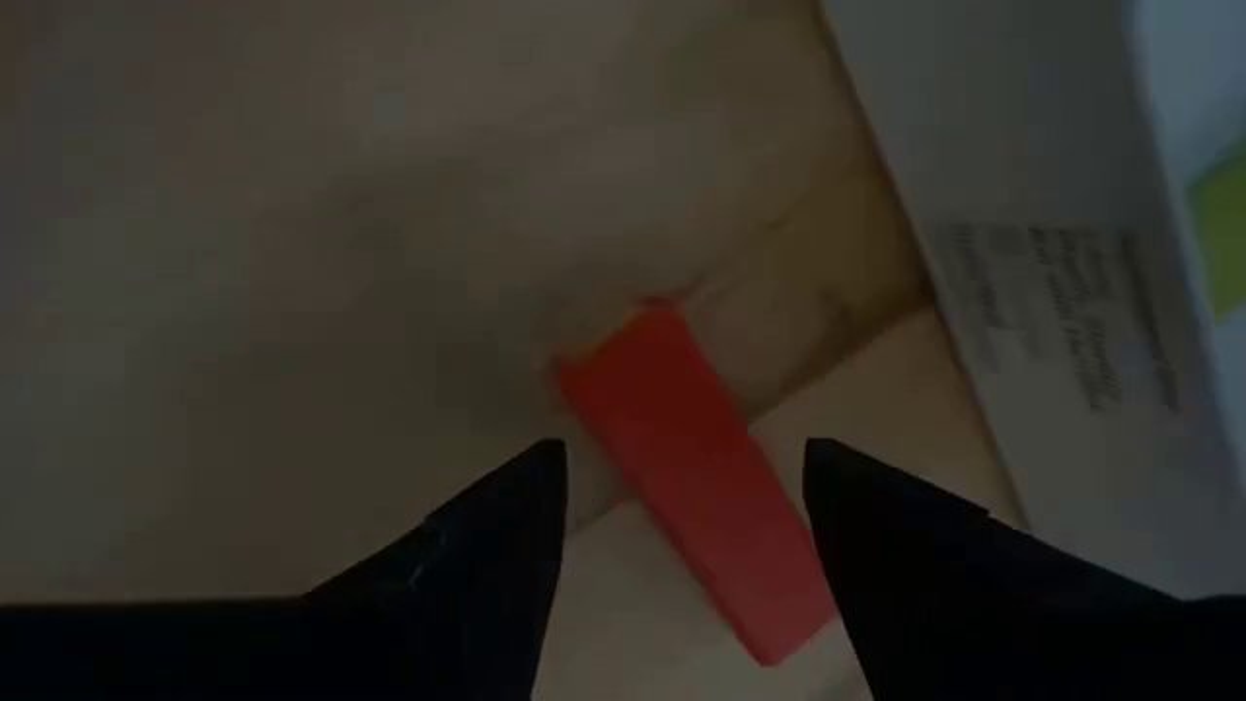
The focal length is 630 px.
[request] Tell me how wide the red block is. No need to be exact. Answer in a sentence.
[reply] From the image, the width of the red block is estimated at 1in.
[request] please estimate depth for the red block
No need to be exact. Answer in a sentence.
[reply] Measured from the camera, the red block is 5in away.
